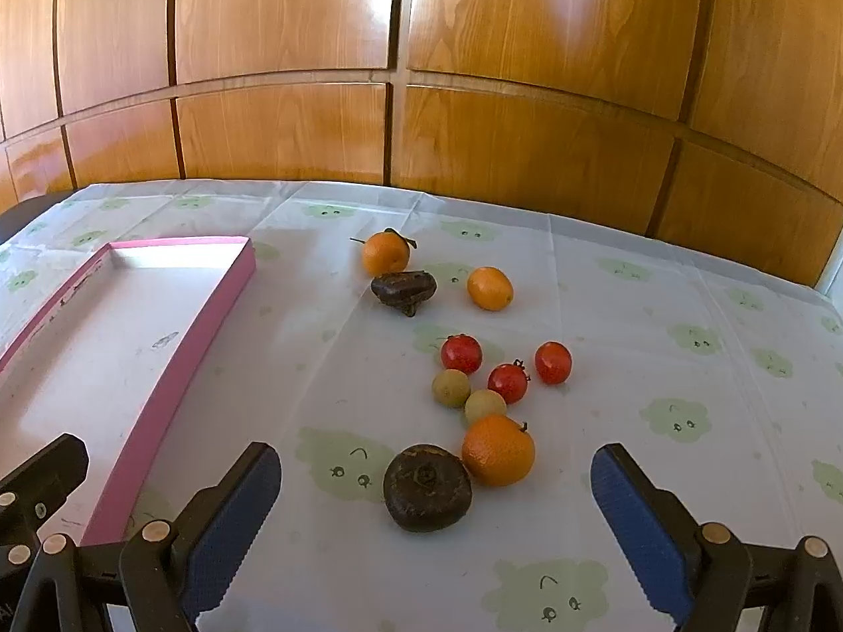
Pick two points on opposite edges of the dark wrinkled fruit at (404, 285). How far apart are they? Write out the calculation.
True size ~ 3.8 cm
Edge pixels: (385, 305), (420, 270)
Size in pixels = sqrt((420 - 385)**2 + (305 - 270)**2) = 49 px
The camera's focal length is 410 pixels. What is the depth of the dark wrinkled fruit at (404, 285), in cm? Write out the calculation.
Depth = focal length * true size / size in pixels = 410 * 3.8 / 49 = 31.8 cm
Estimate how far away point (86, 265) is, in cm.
29.3
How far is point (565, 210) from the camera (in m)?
0.526
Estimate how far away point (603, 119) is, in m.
0.441
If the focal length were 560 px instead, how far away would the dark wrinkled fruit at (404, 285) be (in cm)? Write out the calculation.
Depth = focal length * true size / size in pixels = 560 * 3.8 / 49 = 43.4 cm
